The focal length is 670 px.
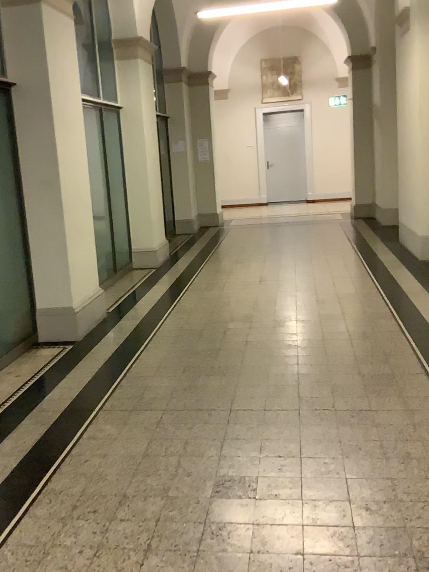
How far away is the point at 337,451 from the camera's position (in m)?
3.38

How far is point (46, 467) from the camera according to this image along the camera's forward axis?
3383 mm

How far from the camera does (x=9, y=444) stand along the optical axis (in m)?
3.68

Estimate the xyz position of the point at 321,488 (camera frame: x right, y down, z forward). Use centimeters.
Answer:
(47, 89, 303)

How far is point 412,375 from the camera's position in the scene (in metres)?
4.35

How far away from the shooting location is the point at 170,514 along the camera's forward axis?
9.53 ft

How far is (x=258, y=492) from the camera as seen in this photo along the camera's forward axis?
3.04m

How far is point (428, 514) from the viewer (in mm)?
2790

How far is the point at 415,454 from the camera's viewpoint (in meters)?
3.30

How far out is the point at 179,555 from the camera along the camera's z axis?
2618 millimetres

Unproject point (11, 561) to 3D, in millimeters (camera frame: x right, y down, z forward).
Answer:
(-785, 1067, 2617)

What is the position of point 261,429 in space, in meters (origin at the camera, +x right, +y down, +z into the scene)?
(0.25, 0.78, 3.71)
